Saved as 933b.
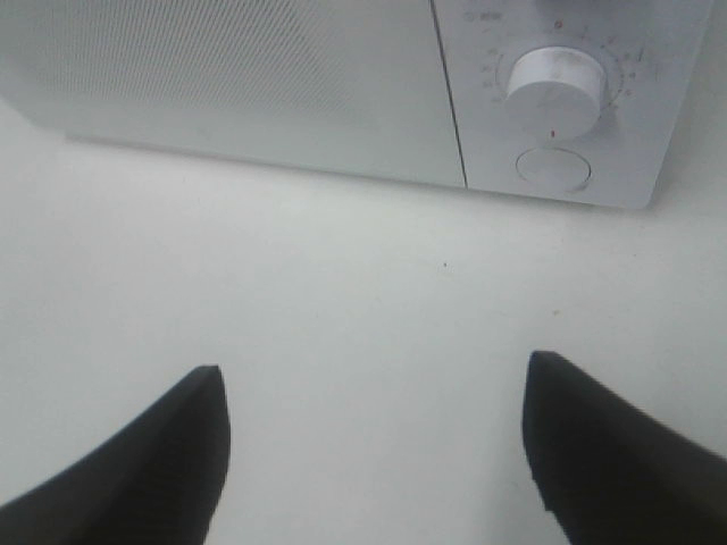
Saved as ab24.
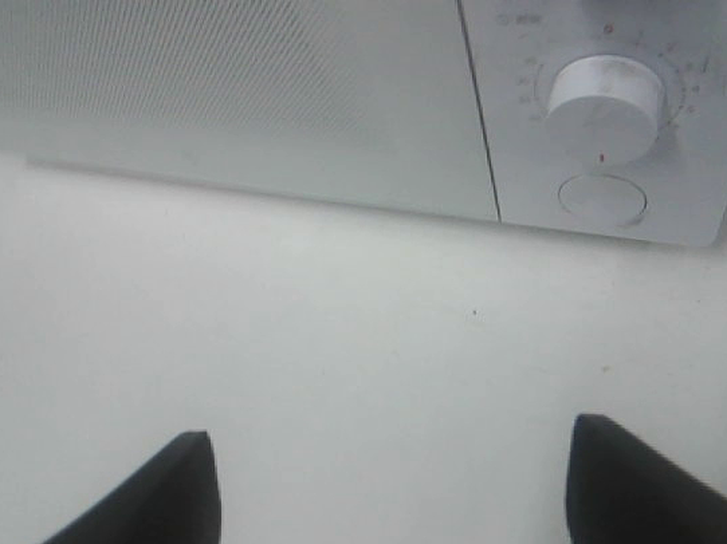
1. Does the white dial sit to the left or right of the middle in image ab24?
right
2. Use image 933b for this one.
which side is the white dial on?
right
